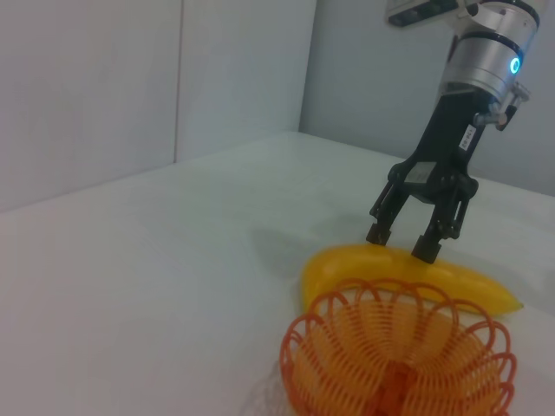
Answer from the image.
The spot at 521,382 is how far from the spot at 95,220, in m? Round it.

Just about 0.42 meters.

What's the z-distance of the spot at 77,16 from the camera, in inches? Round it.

The camera is 22 inches from the spot at 77,16.

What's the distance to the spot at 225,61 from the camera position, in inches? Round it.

Maybe 31 inches.

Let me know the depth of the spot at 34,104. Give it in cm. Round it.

That's 54 centimeters.

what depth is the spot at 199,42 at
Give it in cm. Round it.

That's 72 centimeters.

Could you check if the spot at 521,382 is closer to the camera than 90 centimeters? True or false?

true

